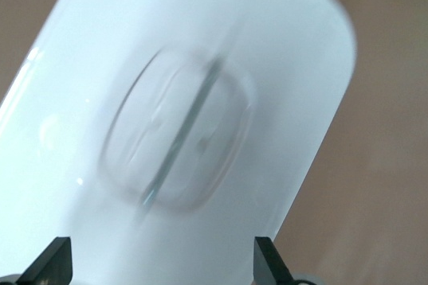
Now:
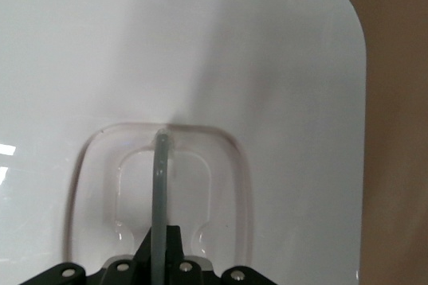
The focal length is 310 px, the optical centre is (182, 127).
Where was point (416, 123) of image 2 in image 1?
[373, 181]
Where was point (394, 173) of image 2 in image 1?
[350, 222]
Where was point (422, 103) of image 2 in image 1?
[379, 165]
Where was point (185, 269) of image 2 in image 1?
on the gripper
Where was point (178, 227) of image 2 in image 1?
on the gripper
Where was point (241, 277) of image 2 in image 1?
on the gripper
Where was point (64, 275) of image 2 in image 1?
on the gripper
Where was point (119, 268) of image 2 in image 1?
on the gripper
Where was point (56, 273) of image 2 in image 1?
on the gripper
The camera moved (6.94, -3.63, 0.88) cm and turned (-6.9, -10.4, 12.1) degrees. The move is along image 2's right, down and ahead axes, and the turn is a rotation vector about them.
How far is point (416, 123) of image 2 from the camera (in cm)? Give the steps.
Match in image 1: (373, 181)
Lens distortion: small
Corrected for the turn = (373, 181) rotated by (6.9, 10.4, -12.1) degrees = (464, 95)
Shift in x = 464 - 416 = 48 px
Pixels from centre = 464 - 182 = 282 px
Depth = (focal length · move right - pixels from centre · move ahead) / shift = (310 · 6.94 - 282 · 0.88) / 48 = (2151.4 - 248.16) / 48 = 1903.24 / 48 = 39.7 cm
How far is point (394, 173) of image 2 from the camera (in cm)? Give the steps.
Match in image 1: (350, 222)
Lens distortion: small
Corrected for the turn = (350, 222) rotated by (6.9, 10.4, -12.1) degrees = (441, 145)
Shift in x = 441 - 394 = 47 px
Pixels from centre = 441 - 182 = 259 px
Depth = (focal length · move right - pixels from centre · move ahead) / shift = (310 · 6.94 - 259 · 0.88) / 47 = (2151.4 - 227.92) / 47 = 1923.48 / 47 = 40.9 cm
